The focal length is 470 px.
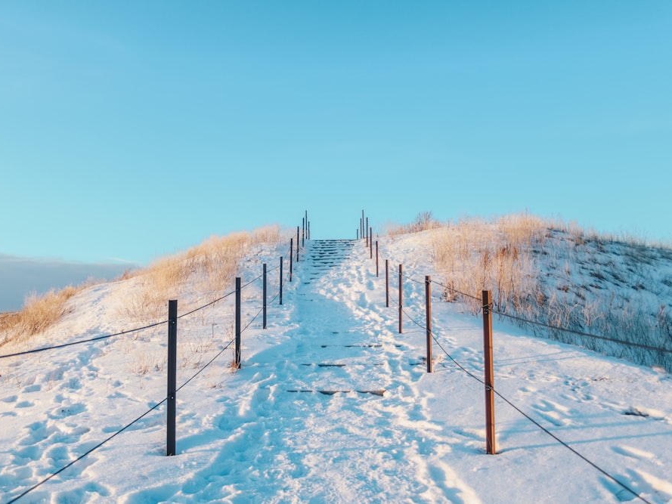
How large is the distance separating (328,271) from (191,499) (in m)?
13.5

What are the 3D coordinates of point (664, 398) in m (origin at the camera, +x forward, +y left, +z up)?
(5.33, -3.71, -1.66)

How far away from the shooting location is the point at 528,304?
11.2 metres

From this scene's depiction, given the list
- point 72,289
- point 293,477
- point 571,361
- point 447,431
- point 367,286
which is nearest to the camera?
point 293,477

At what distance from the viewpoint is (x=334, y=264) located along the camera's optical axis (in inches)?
701

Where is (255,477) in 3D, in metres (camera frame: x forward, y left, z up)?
(3.73, 0.65, -1.80)

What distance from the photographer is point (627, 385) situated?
5.87 metres

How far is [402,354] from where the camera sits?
26.0ft

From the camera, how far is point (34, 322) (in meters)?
12.7

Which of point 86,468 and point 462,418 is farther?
point 462,418

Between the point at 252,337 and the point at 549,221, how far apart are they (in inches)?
534

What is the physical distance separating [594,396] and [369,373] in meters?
2.94

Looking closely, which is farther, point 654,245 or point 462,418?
point 654,245

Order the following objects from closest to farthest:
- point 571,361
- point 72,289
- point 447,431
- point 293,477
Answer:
point 293,477 < point 447,431 < point 571,361 < point 72,289

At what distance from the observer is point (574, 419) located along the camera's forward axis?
4.76 meters

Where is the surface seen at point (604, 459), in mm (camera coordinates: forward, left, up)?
(3807, -2172, -1679)

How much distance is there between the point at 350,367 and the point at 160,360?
2970mm

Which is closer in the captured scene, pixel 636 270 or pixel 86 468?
pixel 86 468

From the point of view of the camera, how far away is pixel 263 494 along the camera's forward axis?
3.42 meters

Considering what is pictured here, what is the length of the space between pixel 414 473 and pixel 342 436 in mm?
1039

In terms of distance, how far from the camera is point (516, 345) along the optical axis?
8.01 m

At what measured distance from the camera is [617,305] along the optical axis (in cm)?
1236

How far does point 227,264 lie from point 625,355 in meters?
11.1
